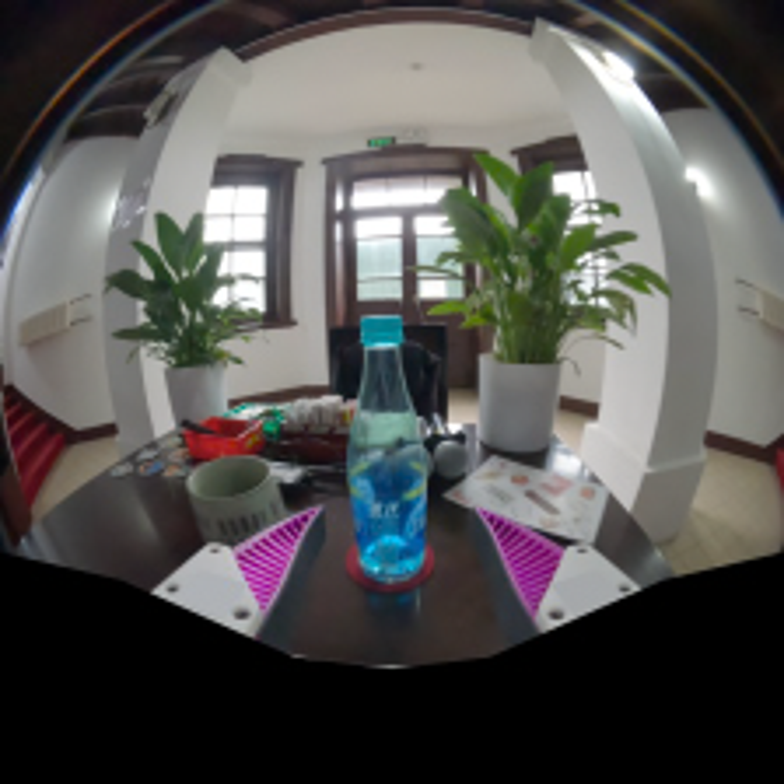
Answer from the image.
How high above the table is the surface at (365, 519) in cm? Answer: Approximately 8.1 cm.
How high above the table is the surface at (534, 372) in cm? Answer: Approximately 14.3 cm.
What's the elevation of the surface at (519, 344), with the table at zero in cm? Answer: Approximately 18.1 cm.
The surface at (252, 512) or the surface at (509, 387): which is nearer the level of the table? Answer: The surface at (252, 512).
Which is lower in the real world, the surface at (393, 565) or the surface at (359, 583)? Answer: The surface at (359, 583).
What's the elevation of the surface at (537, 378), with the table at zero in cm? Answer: Approximately 13.3 cm.
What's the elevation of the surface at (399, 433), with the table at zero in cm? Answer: Approximately 15.1 cm.
